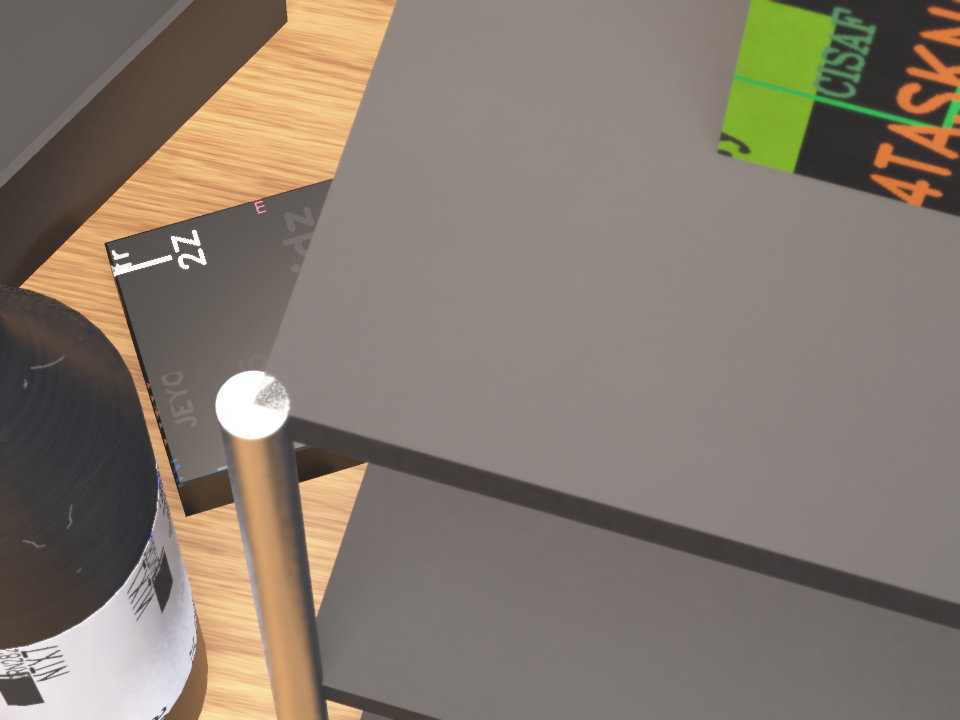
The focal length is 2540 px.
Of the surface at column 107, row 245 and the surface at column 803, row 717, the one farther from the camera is the surface at column 107, row 245.
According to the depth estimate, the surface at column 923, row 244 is 16.9 inches from the camera.
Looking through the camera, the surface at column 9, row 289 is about 21.5 inches away.
